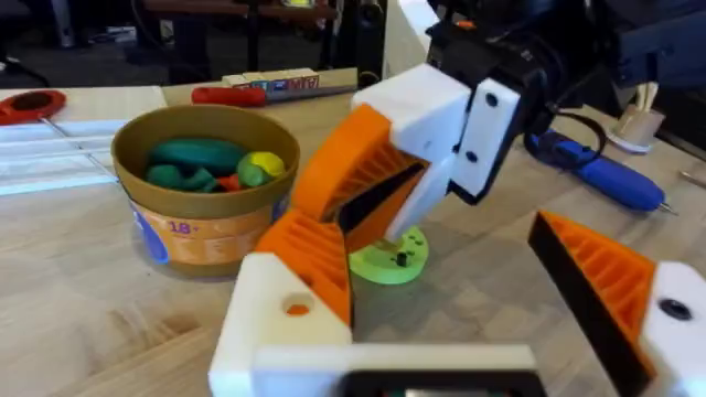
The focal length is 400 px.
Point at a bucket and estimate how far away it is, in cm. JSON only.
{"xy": [202, 227], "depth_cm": 28.5}
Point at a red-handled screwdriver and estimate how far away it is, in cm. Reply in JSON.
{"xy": [250, 97], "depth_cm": 57.3}
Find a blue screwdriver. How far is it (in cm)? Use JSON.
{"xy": [616, 180], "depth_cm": 55.4}
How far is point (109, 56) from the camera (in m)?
2.674
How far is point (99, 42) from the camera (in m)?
2.811
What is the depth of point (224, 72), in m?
2.763
